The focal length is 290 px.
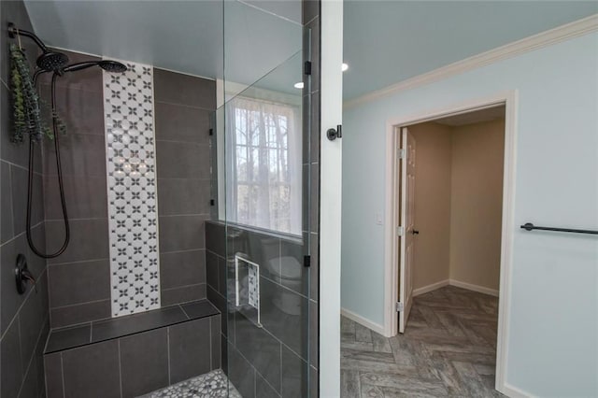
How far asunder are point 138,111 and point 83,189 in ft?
2.34

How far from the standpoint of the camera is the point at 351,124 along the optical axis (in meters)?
3.07

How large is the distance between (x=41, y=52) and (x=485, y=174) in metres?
4.65

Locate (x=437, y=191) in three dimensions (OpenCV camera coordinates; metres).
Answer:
(1.91, -0.10, 4.01)

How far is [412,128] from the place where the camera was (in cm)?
348

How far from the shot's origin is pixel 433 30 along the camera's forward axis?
172cm

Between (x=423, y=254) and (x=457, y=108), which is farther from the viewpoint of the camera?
(x=423, y=254)

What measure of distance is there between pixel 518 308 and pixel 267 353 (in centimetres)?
165

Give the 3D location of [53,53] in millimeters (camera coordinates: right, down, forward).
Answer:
(-1370, -811, 1624)

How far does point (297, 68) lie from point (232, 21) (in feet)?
1.68

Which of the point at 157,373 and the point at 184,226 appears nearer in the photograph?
the point at 157,373

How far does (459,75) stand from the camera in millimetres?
2188

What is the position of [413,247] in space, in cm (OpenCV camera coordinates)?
(137, 58, 348)

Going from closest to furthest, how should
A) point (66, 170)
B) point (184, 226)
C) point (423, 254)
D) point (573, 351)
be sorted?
point (573, 351), point (66, 170), point (184, 226), point (423, 254)

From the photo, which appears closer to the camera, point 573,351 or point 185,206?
point 573,351

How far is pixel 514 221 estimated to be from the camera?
1.92m

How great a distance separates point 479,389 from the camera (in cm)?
203

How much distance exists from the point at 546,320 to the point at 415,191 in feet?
6.77

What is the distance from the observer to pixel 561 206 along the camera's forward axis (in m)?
1.73

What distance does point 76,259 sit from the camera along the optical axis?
2115mm

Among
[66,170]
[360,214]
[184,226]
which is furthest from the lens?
[360,214]

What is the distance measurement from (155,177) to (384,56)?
200 cm

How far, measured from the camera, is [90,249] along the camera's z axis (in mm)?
2160
